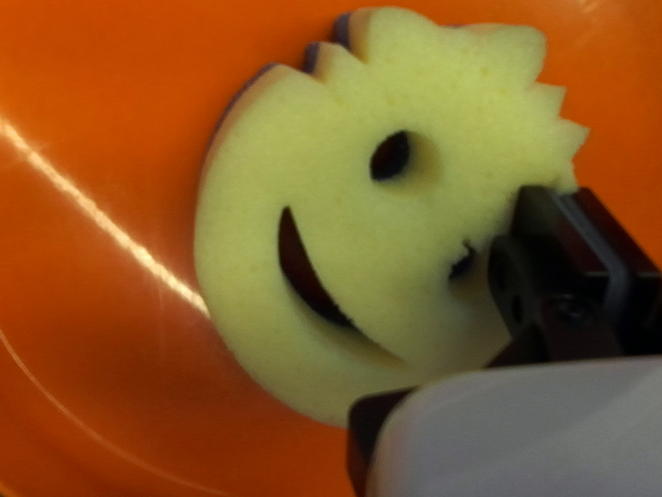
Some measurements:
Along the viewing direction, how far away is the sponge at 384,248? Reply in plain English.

The depth is 6.3 inches.

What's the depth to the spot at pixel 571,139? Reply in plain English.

The camera is 6.0 inches from the spot at pixel 571,139.

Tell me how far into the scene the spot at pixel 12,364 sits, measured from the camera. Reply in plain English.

Roughly 7.1 inches from the viewpoint.

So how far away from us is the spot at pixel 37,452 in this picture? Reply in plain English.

7.2 inches.

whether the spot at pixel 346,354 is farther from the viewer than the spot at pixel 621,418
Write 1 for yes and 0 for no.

1

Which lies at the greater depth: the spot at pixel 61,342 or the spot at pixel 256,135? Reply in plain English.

The spot at pixel 61,342 sits farther back.

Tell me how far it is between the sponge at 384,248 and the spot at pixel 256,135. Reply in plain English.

Straight line: 1.7 inches.

